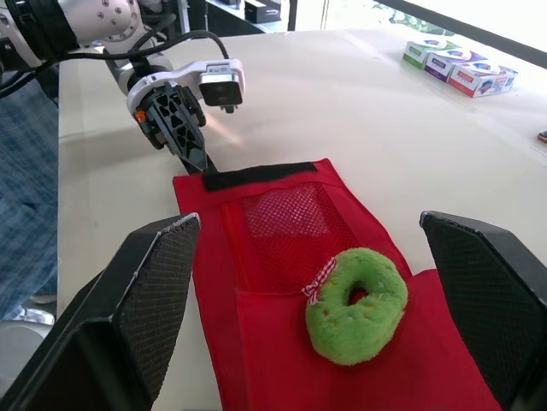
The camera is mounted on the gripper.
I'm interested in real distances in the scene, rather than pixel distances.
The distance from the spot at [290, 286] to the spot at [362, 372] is 8 centimeters.
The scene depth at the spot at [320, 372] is 21 centimeters.
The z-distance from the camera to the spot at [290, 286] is 26 centimeters.
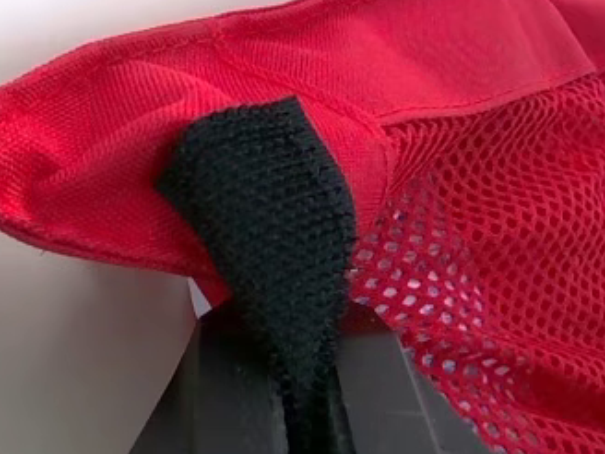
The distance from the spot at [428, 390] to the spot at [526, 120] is 8 centimeters.
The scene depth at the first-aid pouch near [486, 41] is 13 centimeters.
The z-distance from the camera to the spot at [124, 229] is 8 centimeters.
